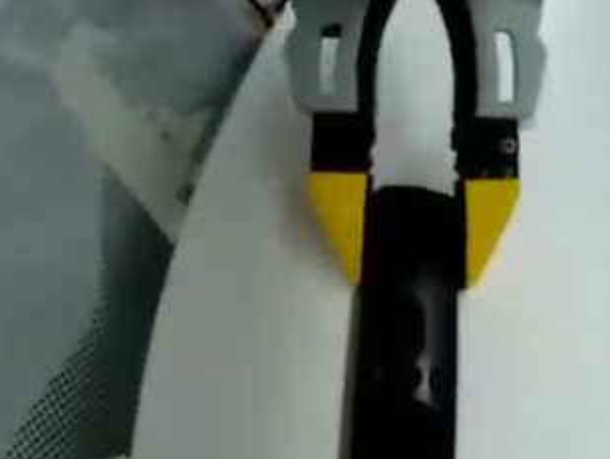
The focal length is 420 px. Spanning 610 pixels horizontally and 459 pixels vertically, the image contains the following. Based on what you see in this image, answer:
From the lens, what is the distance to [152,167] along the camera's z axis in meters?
1.114

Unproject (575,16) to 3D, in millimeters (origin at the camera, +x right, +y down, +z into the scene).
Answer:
(210, -203, 276)

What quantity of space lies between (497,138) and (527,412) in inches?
4.13

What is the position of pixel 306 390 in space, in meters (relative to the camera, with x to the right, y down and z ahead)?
(0.000, 0.061, 0.152)

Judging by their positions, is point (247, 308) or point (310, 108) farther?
point (247, 308)

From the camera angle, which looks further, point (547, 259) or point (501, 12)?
point (547, 259)

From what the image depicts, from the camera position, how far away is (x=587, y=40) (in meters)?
0.255

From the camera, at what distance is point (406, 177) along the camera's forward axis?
198 mm

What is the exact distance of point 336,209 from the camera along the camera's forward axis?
0.158m

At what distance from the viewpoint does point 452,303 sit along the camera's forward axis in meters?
0.151

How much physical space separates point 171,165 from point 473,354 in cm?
117.8

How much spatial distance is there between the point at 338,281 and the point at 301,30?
102 millimetres

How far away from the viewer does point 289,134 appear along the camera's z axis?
0.226 metres

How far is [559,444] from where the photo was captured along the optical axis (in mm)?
122

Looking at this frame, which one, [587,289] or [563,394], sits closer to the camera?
[563,394]

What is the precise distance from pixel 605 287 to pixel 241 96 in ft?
0.747

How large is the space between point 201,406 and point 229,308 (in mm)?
43

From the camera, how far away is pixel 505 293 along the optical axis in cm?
15.9

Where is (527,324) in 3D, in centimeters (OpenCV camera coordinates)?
(9.0, 3.6, 15.0)

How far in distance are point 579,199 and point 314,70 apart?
5.53 inches

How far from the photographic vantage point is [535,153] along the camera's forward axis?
19.6cm
